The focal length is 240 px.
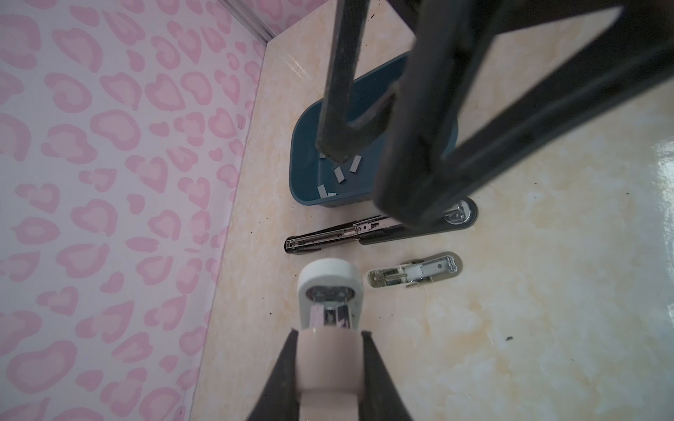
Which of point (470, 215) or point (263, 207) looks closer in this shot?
point (470, 215)

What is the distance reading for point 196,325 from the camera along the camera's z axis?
1.826ft

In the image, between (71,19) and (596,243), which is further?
(71,19)

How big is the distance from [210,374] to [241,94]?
0.65 meters

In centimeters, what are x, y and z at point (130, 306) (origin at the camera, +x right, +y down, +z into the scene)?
(-38.8, 17.7, 46.3)

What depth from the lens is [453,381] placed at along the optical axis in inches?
9.84

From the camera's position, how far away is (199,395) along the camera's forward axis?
505 mm

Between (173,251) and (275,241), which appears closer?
(275,241)

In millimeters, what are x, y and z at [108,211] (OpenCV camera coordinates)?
(-410, 2, 441)

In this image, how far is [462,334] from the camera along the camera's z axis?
254mm

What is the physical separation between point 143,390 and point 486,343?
2.044ft

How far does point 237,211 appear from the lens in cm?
57.7

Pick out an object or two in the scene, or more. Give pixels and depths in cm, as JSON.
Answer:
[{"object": "long black stapler", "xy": [364, 233], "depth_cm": 32.0}, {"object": "small beige stapler", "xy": [330, 291], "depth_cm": 8.9}, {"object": "staples", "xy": [339, 175], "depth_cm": 39.7}, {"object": "blue tray", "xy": [302, 175], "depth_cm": 39.9}, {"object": "small grey stapler", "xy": [416, 272], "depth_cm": 27.5}]

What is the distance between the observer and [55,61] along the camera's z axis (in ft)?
1.29

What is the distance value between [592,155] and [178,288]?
694mm

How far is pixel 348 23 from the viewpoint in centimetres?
8.2

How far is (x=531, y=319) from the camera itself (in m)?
0.23
